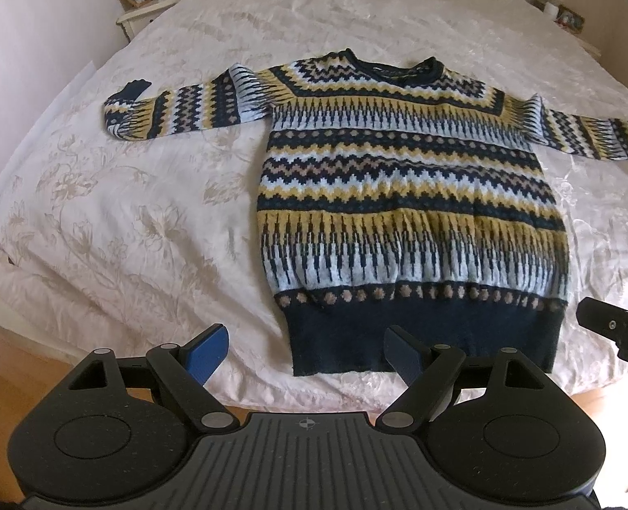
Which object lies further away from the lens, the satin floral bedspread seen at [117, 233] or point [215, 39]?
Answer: point [215, 39]
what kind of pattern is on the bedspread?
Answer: Faint floral pattern
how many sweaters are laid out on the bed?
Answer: Just one
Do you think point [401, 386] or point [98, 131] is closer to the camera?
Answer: point [401, 386]
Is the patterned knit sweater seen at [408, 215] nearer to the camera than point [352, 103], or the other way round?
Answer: patterned knit sweater seen at [408, 215]
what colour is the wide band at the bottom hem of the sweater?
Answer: The bottom band is dark navy, almost black.
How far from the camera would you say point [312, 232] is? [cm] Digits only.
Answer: 30.2
